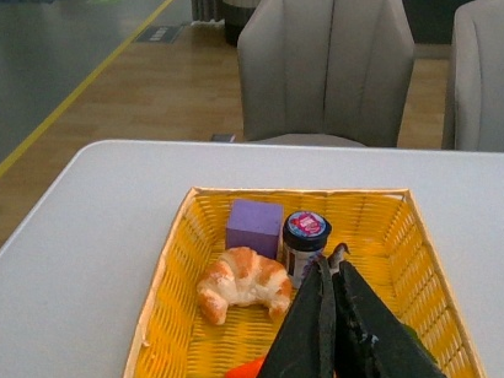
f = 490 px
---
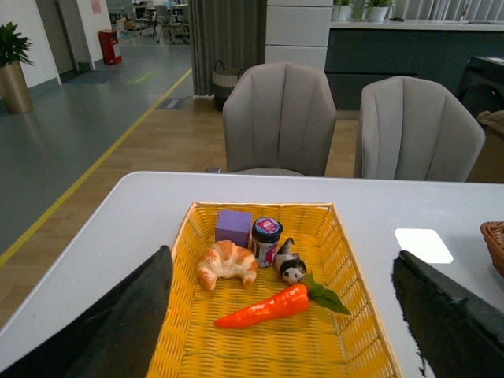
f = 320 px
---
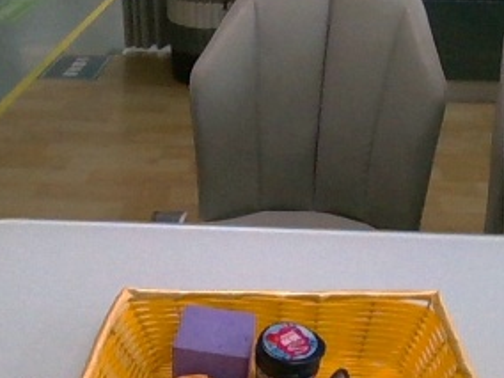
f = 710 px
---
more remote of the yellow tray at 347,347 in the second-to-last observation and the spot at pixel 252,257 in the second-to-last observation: spot at pixel 252,257 in the second-to-last observation
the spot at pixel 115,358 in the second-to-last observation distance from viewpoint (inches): 2.7
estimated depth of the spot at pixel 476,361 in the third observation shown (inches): 24.8
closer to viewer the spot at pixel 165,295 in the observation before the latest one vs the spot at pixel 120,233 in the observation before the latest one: spot at pixel 165,295 in the observation before the latest one
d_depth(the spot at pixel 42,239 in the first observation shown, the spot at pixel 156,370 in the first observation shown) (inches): 9.6
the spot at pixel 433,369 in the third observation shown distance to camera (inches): 21.5
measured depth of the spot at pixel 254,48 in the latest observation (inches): 44.4
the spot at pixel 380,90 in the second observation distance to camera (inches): 38.6
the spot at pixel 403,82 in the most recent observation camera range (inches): 42.3
